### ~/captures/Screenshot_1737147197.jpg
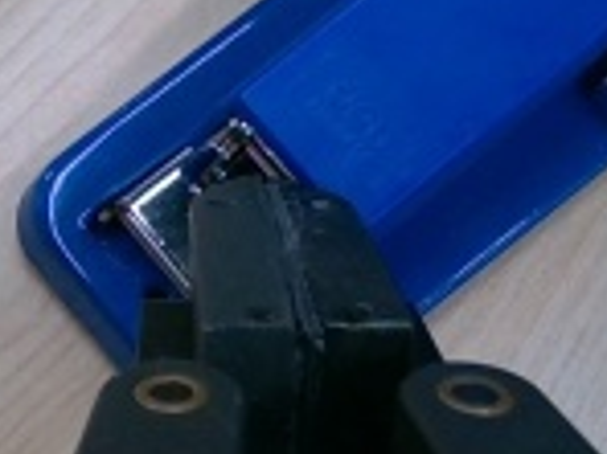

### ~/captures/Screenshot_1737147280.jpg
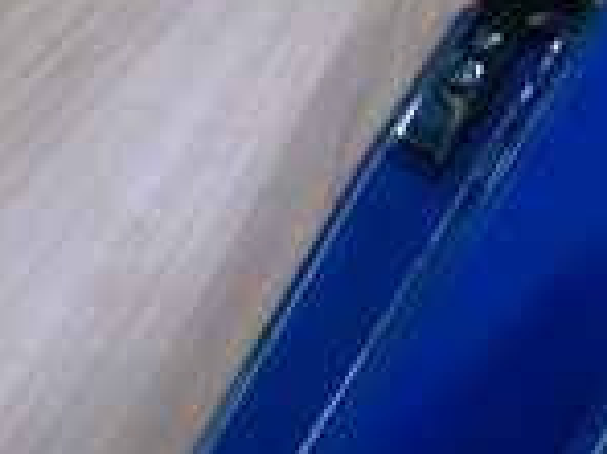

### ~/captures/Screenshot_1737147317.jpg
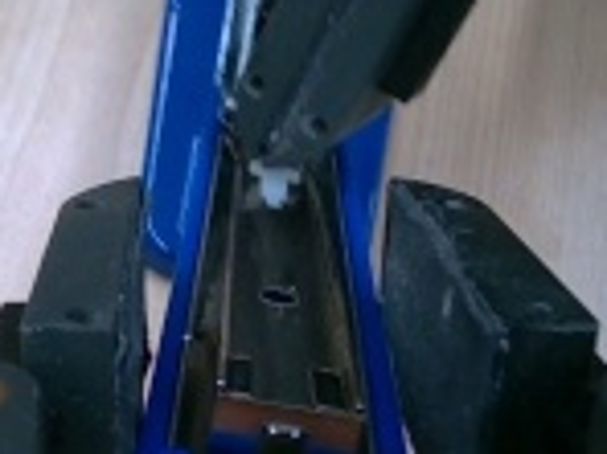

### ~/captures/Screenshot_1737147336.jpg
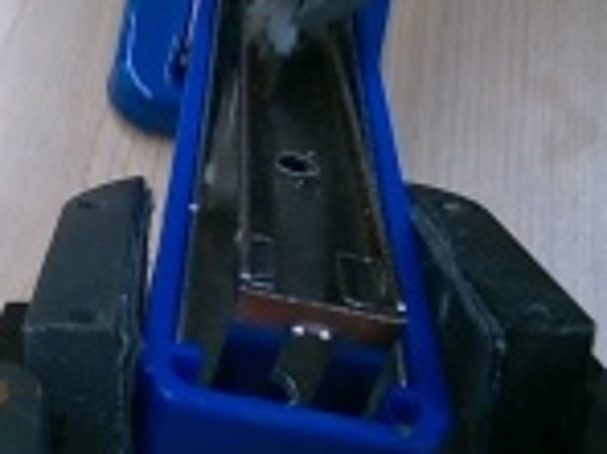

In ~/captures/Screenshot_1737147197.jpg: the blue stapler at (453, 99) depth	10.0 centimeters.
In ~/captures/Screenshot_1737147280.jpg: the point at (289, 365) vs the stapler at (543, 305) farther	The point at (289, 365).
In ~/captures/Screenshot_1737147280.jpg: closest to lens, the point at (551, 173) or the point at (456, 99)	The point at (551, 173).
